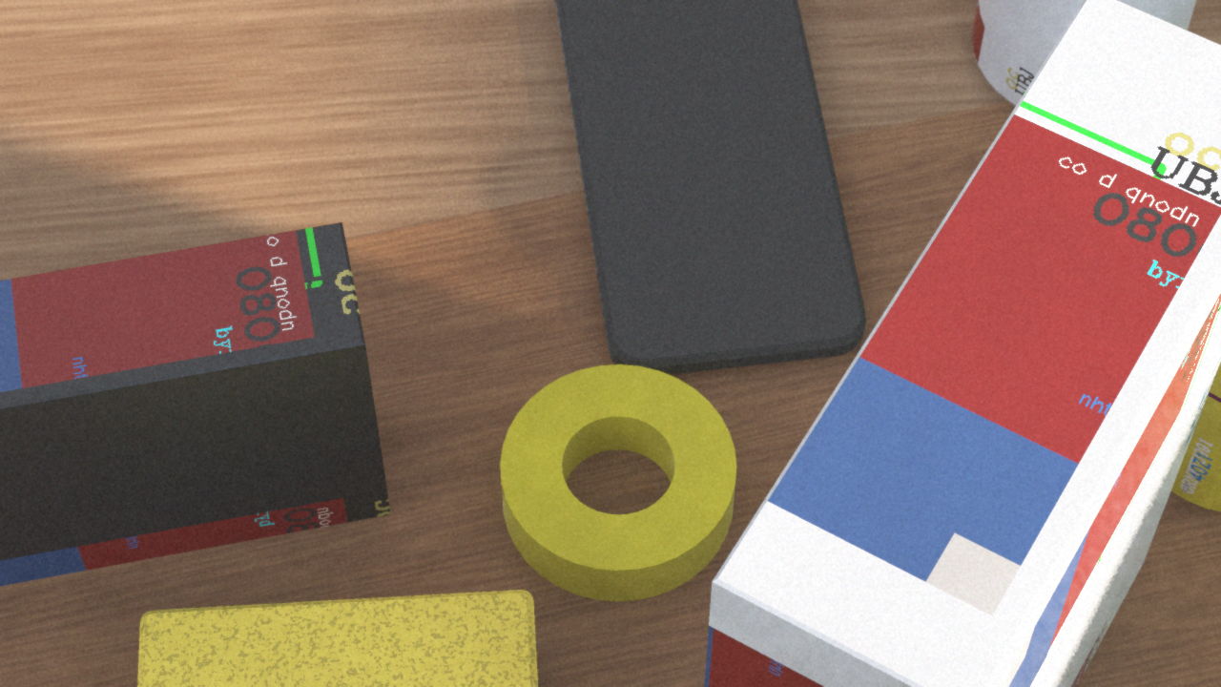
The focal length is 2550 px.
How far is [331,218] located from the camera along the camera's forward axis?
791 millimetres

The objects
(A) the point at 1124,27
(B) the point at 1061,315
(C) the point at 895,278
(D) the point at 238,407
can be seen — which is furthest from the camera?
(C) the point at 895,278

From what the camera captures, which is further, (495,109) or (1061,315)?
(495,109)

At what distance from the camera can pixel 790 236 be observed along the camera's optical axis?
0.777m

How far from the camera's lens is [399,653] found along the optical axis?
0.670 metres

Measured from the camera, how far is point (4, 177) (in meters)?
0.800

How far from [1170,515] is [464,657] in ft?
0.698

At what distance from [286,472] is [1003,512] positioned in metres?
0.271

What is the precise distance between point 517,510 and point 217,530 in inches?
3.36

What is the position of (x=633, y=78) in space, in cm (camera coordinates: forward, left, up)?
(81.0, -0.7, 8.4)

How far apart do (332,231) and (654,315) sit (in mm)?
124

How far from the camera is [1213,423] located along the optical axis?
0.695m

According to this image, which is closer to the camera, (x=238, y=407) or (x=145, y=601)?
(x=238, y=407)

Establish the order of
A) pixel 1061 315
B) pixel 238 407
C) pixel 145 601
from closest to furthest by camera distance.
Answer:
pixel 1061 315, pixel 238 407, pixel 145 601

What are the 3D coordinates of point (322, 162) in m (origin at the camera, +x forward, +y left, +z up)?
(0.803, 0.090, 0.057)

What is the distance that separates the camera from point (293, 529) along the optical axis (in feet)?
2.392

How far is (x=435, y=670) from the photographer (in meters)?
0.667

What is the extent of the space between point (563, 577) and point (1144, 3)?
0.242 meters

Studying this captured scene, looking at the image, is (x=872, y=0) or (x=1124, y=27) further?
(x=872, y=0)

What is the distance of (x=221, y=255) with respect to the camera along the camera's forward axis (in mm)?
671

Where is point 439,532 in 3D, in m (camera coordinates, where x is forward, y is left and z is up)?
(0.732, 0.049, -0.054)

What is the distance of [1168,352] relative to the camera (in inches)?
19.93

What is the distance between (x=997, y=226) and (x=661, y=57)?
306 mm
